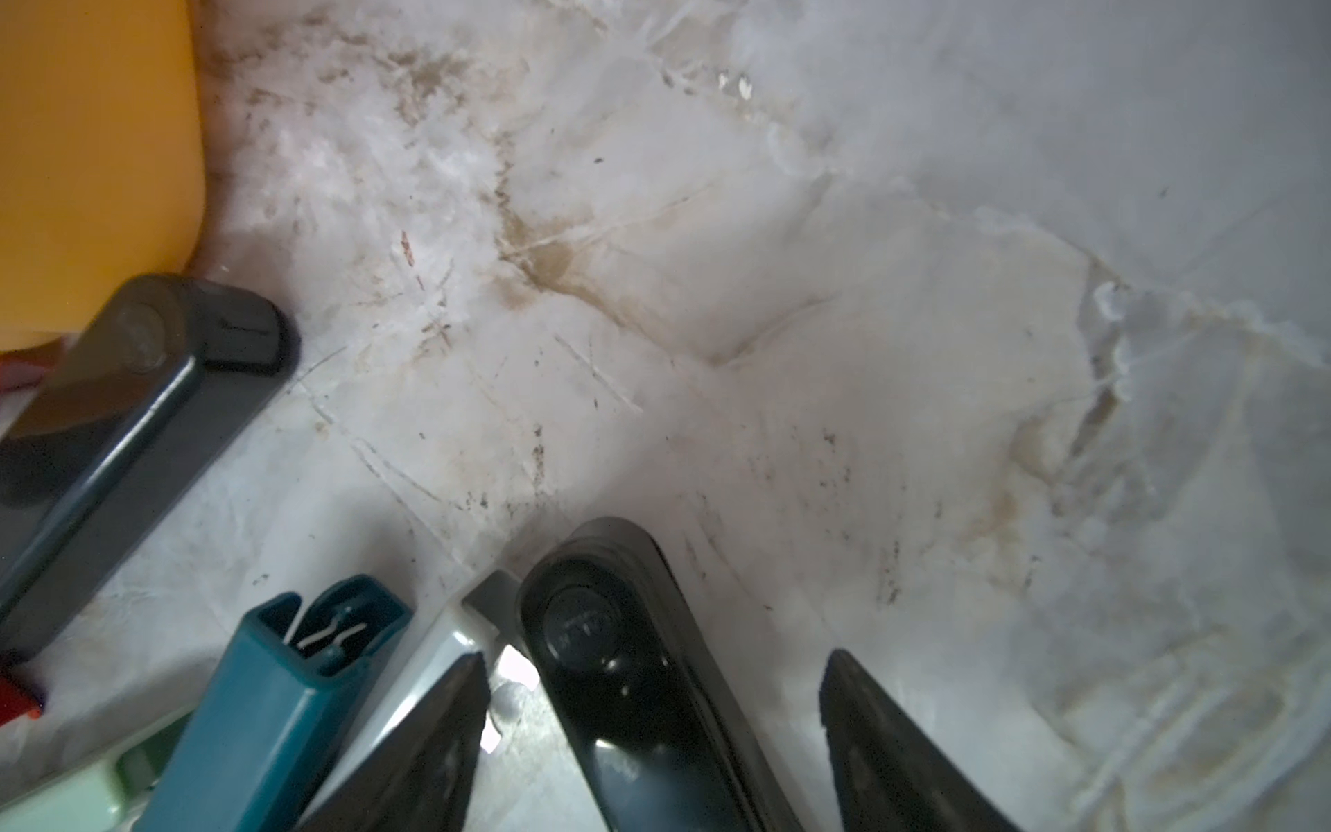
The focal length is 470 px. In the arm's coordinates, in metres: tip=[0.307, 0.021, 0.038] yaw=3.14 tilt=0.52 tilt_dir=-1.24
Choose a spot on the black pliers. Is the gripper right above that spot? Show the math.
Black pliers: pixel (627, 684)
Going straight down, the gripper lands at: (659, 679)
Error right in the image ≈ -0.005 m
Error up in the image ≈ 0.002 m
Image right, in the arm's axes = (cos(yaw), sin(yaw)) = (cos(3.14), sin(3.14)) = (-1.000, 0.002)
Image up, in the arm's axes = (-sin(yaw), cos(yaw)) = (-0.002, -1.000)
Move = error right × image right + error up × image up = -0.005 × (-1.000, 0.002) + 0.002 × (-0.002, -1.000) = (0.005, -0.002) m
New position = tip + move = (0.307, 0.021) + (0.005, -0.002) = (0.312, 0.019) m
Distance to move = √(0.005² + (-0.002)²) = 0.005 m
Lined up (within 0.02 m)? 0.005 < 0.02, so yes
